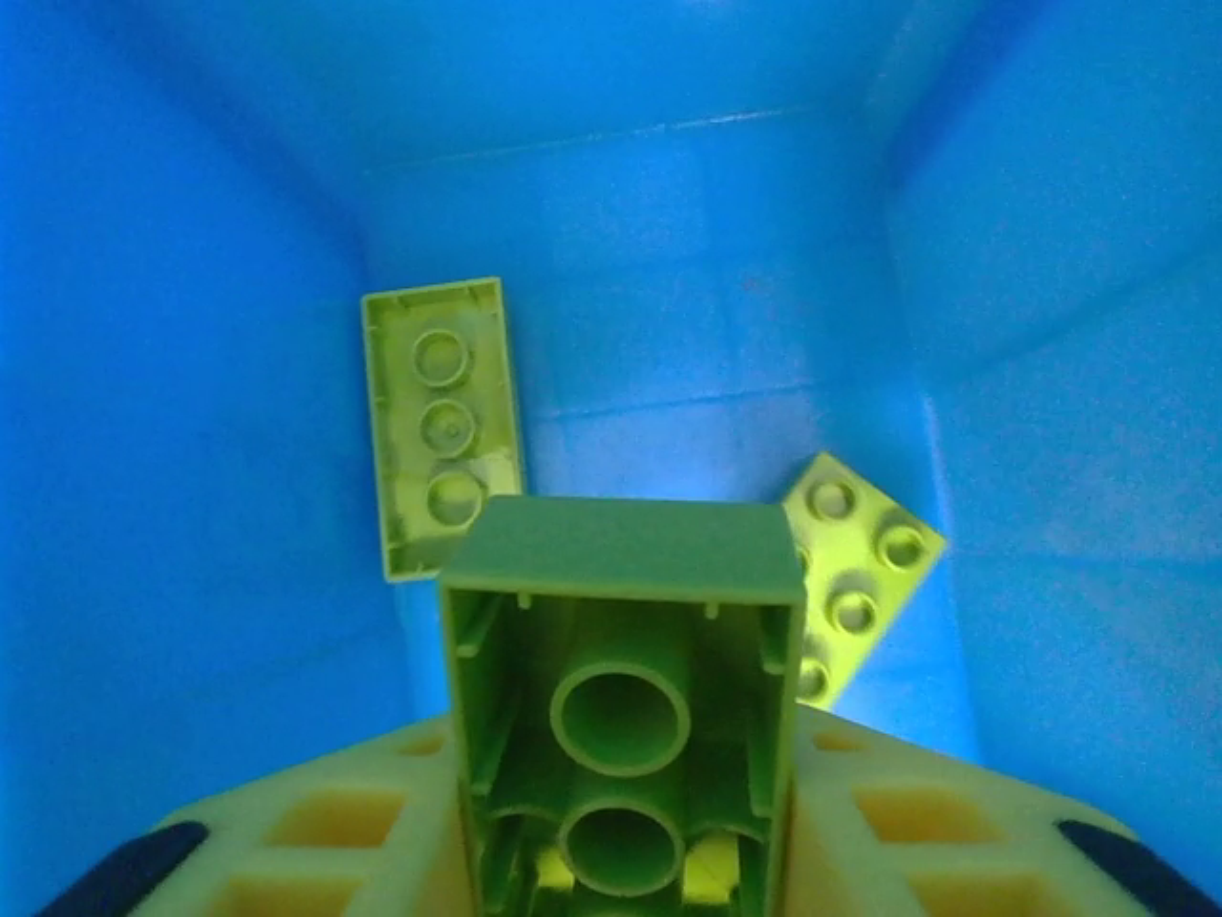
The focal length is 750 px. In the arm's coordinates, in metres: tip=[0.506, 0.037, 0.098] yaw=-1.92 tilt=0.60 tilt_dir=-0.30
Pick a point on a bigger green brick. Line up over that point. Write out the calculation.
Bigger green brick: at (625, 631)
Going straight down, the gripper lands at: (624, 743)
Offset right in the picture ≈ 0.001 m
Offset up in the picture ≈ 0.015 m
Picture right, in the arm's axes = (cos(yaw), sin(yaw)) = (cos(-1.92), sin(-1.92)) = (-0.342, -0.940)
Picture up, in the arm's axes = (-sin(yaw), cos(yaw)) = (0.940, -0.342)
Move = offset right * picture right + offset up * picture up = 0.001 * (-0.342, -0.940) + 0.015 * (0.940, -0.342) = (0.014, -0.006) m
Target = tip + move = (0.506, 0.037) + (0.014, -0.006) = (0.520, 0.031) m
Distance to move = sqrt(0.014^2 + (-0.006)^2) = 0.015 m
Lined up before moving (within 0.02 m)? 0.015 < 0.02, so yes
